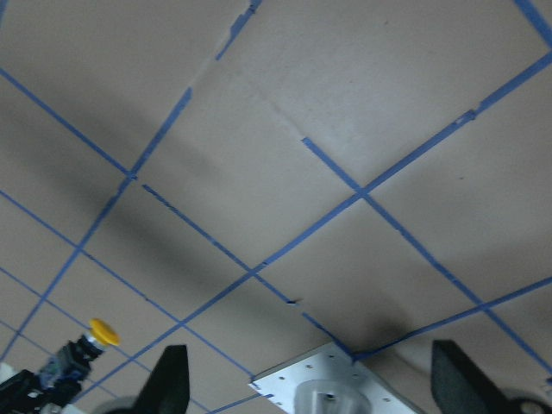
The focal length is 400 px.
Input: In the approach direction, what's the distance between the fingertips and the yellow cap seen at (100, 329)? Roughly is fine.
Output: Close to 0.35 meters.
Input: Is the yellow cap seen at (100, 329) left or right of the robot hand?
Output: The yellow cap seen at (100, 329)? left.
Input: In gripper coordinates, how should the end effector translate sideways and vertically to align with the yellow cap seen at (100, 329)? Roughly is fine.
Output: You'd move 0.24 meters to the left and 0.14 meters down.
